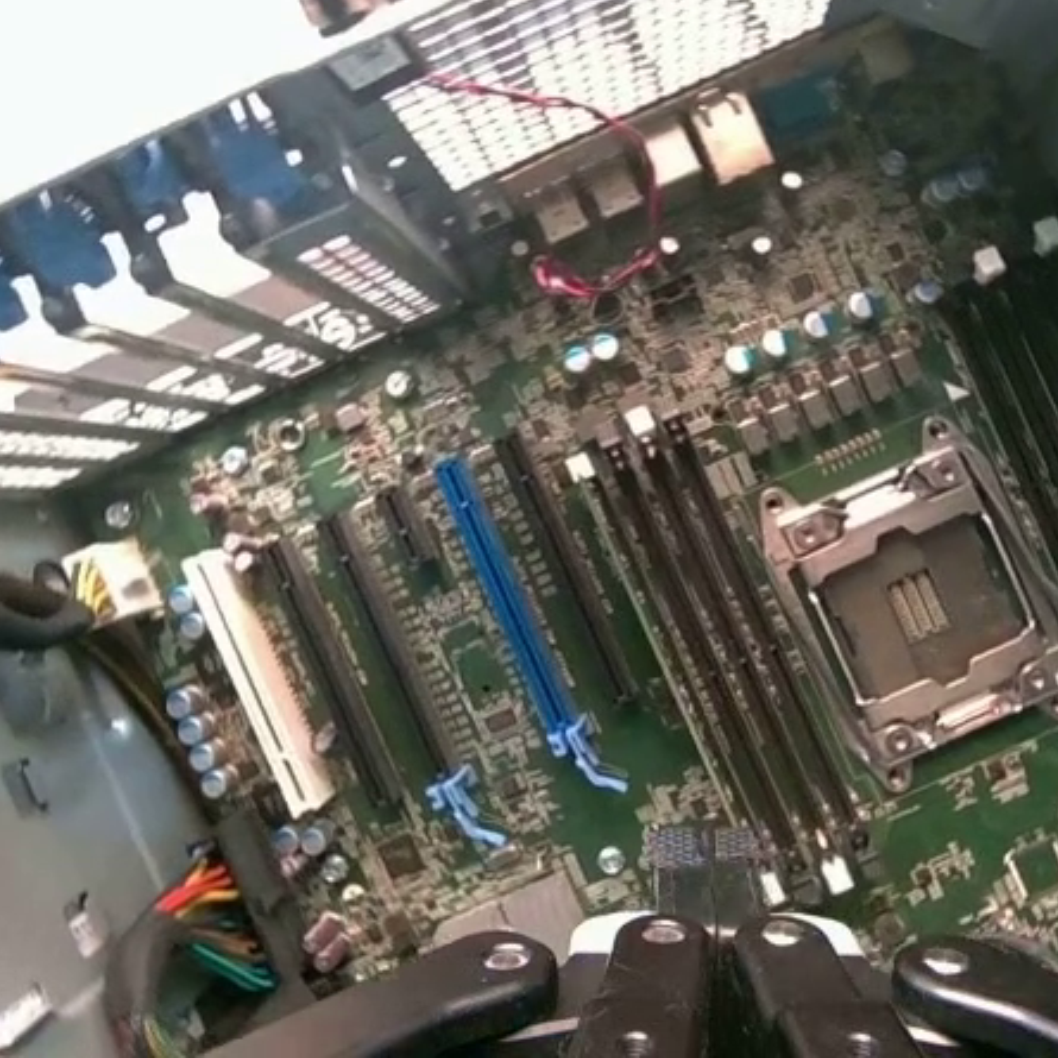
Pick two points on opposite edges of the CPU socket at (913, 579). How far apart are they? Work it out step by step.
Physical size: about 8.5 cm
Edges: (870, 478), (979, 729)
Size in the image = sqrt((979 - 870)^2 + (729 - 478)^2) = 274 px
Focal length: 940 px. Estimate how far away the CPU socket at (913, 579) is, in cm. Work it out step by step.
Depth = focal length * physical size / size in the image = 940 * 8.5 / 274 = 29.2 cm
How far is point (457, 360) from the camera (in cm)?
30.0
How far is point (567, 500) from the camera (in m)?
0.30
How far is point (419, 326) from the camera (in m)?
0.30
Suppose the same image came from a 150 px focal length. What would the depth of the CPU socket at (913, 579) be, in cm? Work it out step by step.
Depth = focal length * physical size / size in the image = 150 * 8.5 / 274 = 4.7 cm
